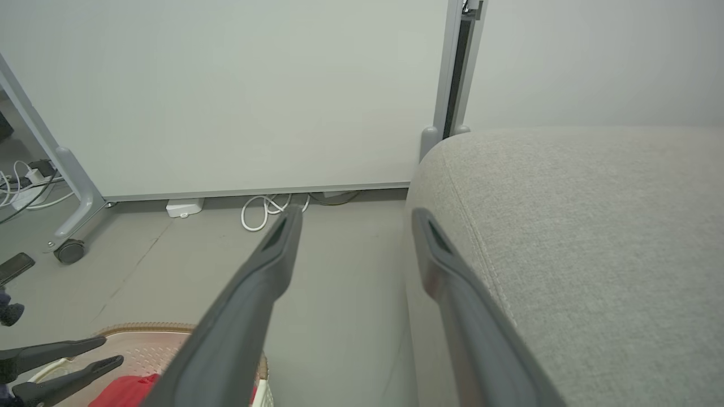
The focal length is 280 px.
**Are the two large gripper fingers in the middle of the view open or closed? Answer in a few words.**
Open, with a gap between

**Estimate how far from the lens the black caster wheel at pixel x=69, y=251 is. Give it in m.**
0.669

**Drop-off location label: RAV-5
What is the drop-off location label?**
The drop-off location label is RAV-5.

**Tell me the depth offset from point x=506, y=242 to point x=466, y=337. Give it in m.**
-0.171

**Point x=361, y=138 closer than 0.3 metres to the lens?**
No

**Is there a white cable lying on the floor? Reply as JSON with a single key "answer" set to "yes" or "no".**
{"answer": "yes"}

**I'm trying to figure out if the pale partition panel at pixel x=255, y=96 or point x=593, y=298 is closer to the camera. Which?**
point x=593, y=298

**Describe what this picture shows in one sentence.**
A gripper's two grey fingers reach over a grey floor beside a light upholstered piece of furniture, with a white board on wheels behind, white cables on the floor, and a basket holding something red at the lower left.

